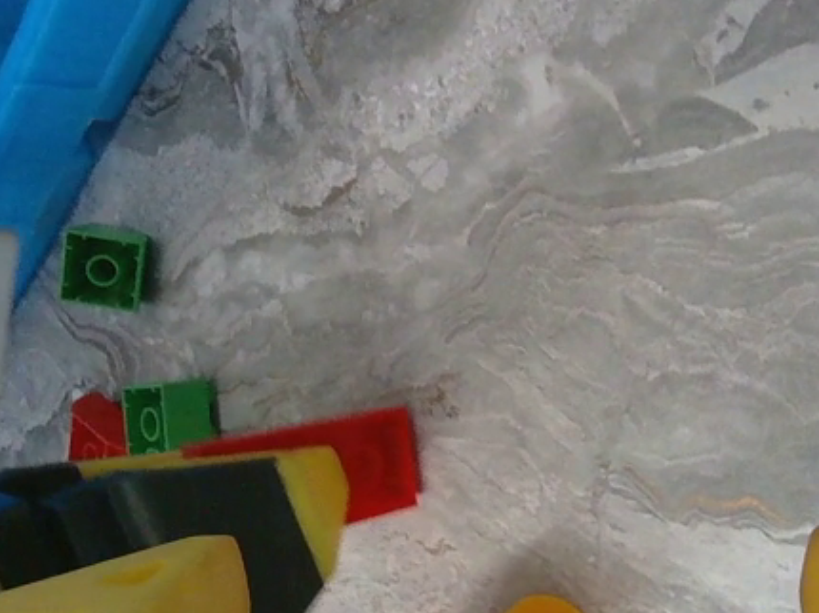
Taking error as where the robot ended minus where it should be, in image x increasing rightward: if it should be at the stray green brick seen at [105, 261] but ended at the red lego seen at [372, 442], is the error positive or negative? Answer: Positive
Which has less clearance from the photo's bottom edge, the red lego seen at [372, 442] or the stray green brick seen at [105, 261]? Answer: The red lego
When adding a border on one side to centre the stray green brick seen at [105, 261], which side gets the border, left or right? Answer: Left
Plotting raw top-origin pixel (x, y) centers on a standard y-up chart, which point sits nearer the chart's bottom, the stray green brick seen at [105, 261] or the red lego seen at [372, 442]? Answer: The stray green brick
